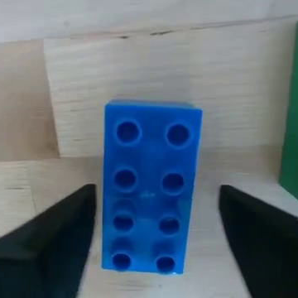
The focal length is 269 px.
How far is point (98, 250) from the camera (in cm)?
12.2
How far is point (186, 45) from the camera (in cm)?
9.9
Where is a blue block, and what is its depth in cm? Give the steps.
Pixel: (151, 166)
Edges: (145, 272), (153, 102)
Apparent span = sqrt((153 - 145)^2 + (272 - 102)^2) = 170 px
Physical span ≈ 6.0 cm
Distance = focal length * physical span / apparent span = 269 * 6.0 / 170 = 9.5 cm
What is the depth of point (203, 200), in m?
0.114
